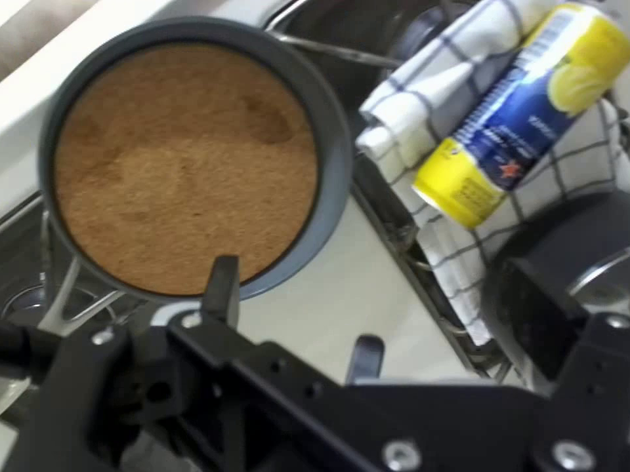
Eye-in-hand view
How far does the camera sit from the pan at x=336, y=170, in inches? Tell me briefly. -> 14.1 inches.
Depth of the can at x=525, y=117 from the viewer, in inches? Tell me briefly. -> The camera is 12.4 inches from the can at x=525, y=117.
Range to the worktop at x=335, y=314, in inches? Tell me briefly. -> 18.6 inches.
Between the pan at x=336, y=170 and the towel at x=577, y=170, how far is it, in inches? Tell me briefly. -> Just about 8.1 inches.
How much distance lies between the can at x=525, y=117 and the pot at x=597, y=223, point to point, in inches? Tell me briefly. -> Approximately 5.6 inches.
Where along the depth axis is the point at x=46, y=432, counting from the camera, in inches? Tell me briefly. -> 3.0 inches from the camera.
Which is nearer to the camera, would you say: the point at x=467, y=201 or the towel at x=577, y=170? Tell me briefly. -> The point at x=467, y=201 is in front.
